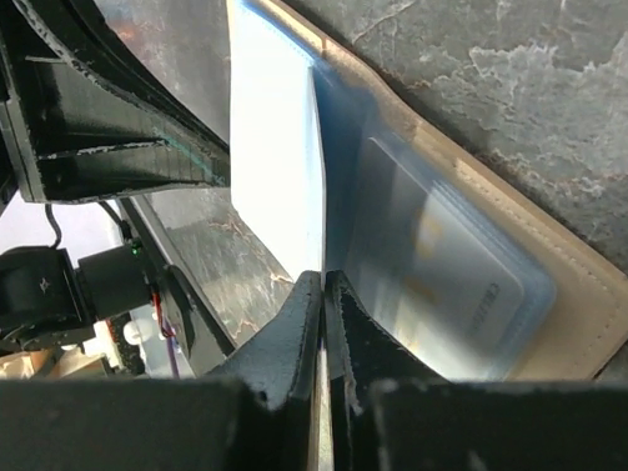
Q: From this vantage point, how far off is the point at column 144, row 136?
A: 220 mm
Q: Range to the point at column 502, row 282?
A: 113 mm
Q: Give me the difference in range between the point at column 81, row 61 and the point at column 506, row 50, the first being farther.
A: 90 mm
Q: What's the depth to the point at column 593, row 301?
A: 98 mm
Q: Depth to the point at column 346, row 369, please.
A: 81 mm
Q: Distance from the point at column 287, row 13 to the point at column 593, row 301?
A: 115 mm
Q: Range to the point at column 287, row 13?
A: 158 mm
